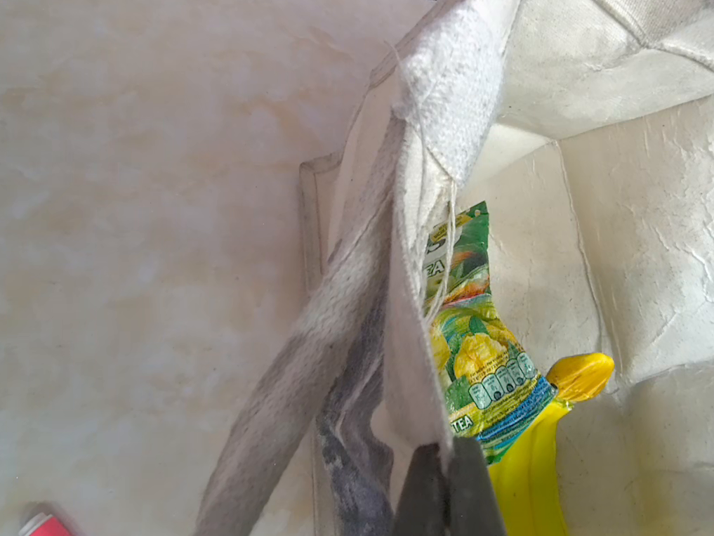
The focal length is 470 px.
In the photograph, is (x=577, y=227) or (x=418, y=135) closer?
(x=418, y=135)

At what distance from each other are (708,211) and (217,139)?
0.351 metres

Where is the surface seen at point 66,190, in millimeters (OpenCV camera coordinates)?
(-194, -53, 359)

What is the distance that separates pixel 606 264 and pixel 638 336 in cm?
4.7

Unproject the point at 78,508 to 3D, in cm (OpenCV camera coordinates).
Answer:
(-14.8, 12.0, 31.0)

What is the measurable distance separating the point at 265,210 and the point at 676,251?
0.293m

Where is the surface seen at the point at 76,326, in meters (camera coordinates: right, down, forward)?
(-0.169, 0.030, 0.335)

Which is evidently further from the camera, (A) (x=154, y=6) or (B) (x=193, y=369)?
(A) (x=154, y=6)

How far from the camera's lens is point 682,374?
26.4 centimetres

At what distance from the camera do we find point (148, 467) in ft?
1.057

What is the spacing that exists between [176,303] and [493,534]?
31.7 centimetres

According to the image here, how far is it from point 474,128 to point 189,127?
0.328 meters

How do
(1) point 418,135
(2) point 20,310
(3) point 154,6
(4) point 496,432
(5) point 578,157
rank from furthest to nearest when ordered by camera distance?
(3) point 154,6 > (2) point 20,310 > (5) point 578,157 > (4) point 496,432 > (1) point 418,135

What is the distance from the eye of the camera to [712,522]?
238 mm

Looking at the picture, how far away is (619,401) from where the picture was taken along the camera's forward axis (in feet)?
1.024

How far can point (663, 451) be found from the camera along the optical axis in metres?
0.271

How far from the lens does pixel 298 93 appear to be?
1.410 feet

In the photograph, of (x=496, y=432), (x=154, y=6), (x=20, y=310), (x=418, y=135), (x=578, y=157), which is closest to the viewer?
(x=418, y=135)

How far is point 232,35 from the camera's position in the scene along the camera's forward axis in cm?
43.1

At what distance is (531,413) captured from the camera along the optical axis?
10.03 inches

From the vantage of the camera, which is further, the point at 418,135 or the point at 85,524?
the point at 85,524

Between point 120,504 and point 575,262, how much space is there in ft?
1.023

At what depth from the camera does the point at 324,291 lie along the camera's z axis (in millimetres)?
107
